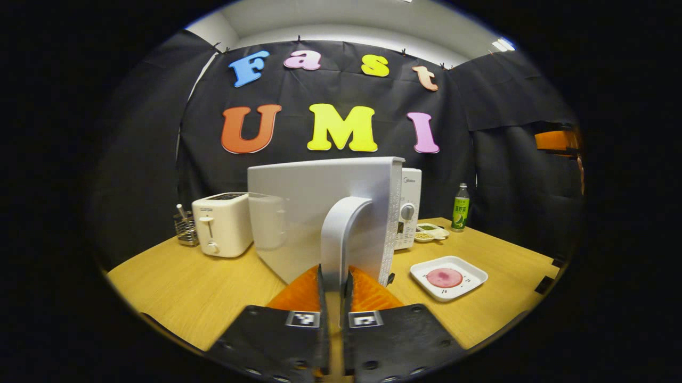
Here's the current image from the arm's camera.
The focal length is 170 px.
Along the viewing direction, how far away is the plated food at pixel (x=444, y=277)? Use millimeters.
Somewhere near 261 millimeters.

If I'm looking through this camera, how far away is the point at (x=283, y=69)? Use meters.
Roughly 0.665 meters.

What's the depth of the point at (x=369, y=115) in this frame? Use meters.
About 0.787 meters from the camera.

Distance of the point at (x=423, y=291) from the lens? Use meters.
0.238 meters.

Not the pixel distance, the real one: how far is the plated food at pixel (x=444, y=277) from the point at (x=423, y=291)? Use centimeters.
Approximately 6.6 centimeters.

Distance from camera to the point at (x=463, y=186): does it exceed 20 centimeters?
Yep.

